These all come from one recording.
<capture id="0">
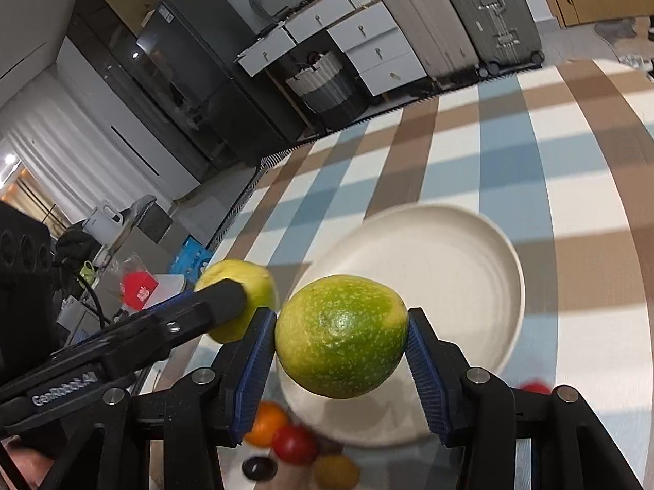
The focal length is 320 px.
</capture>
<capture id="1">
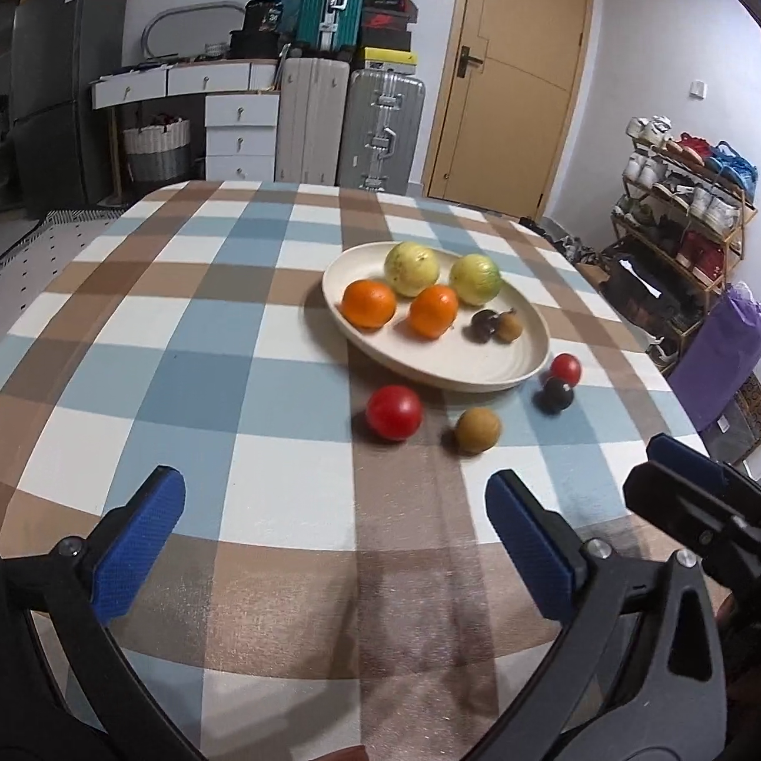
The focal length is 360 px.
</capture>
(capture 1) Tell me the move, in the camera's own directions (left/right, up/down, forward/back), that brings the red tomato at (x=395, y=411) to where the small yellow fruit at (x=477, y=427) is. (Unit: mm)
right by 49 mm, down by 11 mm and forward by 1 mm
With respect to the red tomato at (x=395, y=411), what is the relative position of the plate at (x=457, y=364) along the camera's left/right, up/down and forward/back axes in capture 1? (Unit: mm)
right by 60 mm, up by 26 mm and forward by 69 mm
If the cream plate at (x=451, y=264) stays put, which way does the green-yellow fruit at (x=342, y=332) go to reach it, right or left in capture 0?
right
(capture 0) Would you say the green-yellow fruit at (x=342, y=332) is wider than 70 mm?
no
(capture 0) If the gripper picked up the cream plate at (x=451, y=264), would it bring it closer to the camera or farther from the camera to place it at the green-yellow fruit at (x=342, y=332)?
closer
